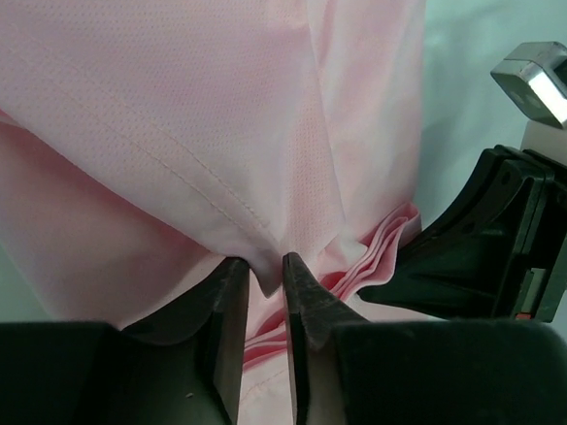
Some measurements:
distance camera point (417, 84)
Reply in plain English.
It's 23.2 cm away.

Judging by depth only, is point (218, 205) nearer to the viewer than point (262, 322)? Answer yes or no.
Yes.

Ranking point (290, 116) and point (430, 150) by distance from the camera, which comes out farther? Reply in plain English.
That would be point (430, 150).

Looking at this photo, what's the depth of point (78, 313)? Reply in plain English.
Approximately 12.6 cm.

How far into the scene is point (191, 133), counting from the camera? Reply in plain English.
Point (191, 133) sits about 12.5 cm away.

